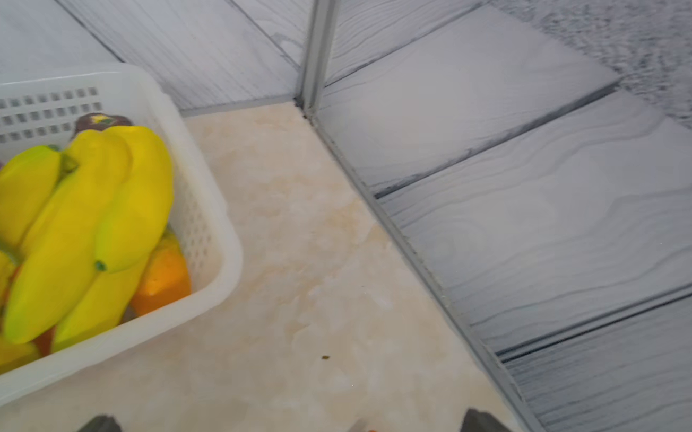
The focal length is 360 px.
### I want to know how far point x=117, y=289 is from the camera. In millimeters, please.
200

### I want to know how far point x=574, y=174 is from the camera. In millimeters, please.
330

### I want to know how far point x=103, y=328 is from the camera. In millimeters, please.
190

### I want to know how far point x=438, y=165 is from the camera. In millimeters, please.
422

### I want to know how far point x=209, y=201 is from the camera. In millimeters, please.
239

